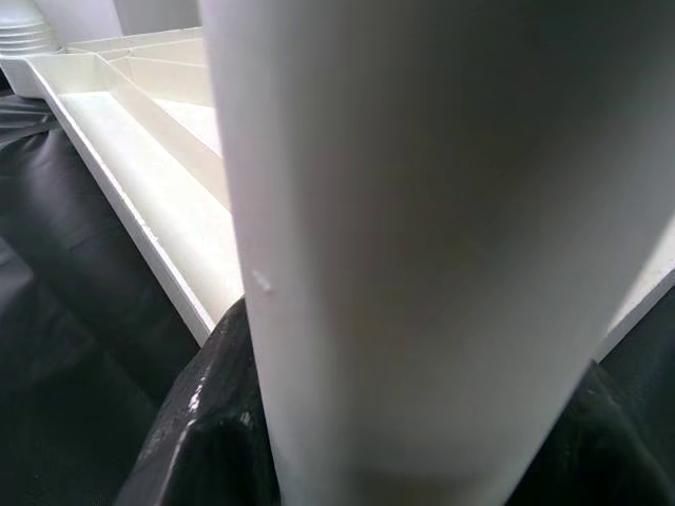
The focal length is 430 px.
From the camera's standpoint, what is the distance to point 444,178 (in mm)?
47

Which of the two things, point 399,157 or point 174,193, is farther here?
point 174,193

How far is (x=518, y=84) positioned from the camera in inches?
1.66

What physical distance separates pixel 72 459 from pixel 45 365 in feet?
0.14

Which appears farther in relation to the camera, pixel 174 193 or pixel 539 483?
pixel 174 193

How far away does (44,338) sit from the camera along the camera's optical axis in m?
0.16

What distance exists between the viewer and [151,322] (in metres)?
0.17

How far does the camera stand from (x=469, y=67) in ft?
0.14

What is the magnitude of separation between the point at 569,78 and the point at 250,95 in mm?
34

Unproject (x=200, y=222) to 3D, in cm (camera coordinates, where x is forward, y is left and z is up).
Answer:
(20.8, 6.7, 1.1)

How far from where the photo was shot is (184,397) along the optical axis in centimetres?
5.8

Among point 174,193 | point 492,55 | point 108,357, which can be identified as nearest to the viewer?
point 492,55

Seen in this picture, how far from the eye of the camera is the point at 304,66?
0.148 feet

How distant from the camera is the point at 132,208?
0.19 m

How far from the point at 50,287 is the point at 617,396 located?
0.20m

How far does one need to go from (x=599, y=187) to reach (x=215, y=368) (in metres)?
0.06

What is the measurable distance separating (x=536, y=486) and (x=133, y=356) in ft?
0.45

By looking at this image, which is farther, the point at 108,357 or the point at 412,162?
the point at 108,357

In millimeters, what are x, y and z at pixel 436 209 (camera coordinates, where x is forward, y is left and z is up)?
(48, -11, 4)

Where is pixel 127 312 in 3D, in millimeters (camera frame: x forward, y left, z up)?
(170, 85, -27)

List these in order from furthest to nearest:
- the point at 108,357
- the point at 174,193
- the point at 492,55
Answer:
1. the point at 174,193
2. the point at 108,357
3. the point at 492,55

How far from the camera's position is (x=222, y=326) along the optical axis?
7.0 cm
